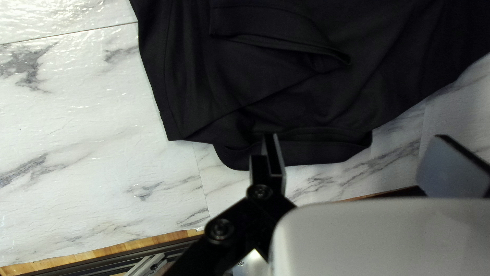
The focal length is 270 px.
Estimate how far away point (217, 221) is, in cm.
9.7
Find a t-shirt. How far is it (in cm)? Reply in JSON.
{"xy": [306, 102], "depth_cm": 31.6}
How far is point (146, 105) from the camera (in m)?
0.31
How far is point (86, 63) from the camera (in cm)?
28.2
